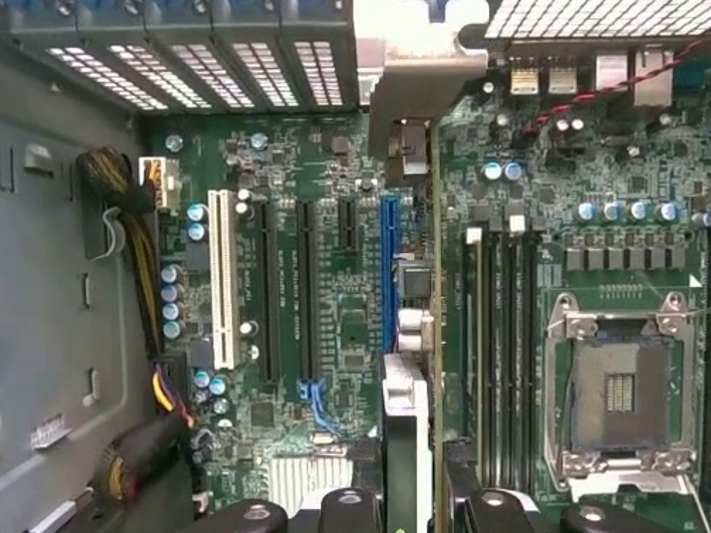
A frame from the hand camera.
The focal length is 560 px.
Compared with the gpu at pixel (404, 479), is pixel (250, 180) closer to the camera? Yes or no?

No

depth from camera for the bare CPU socket
(Unit: meters)

0.276

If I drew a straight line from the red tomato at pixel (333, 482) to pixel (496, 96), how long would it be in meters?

No red tomato visible

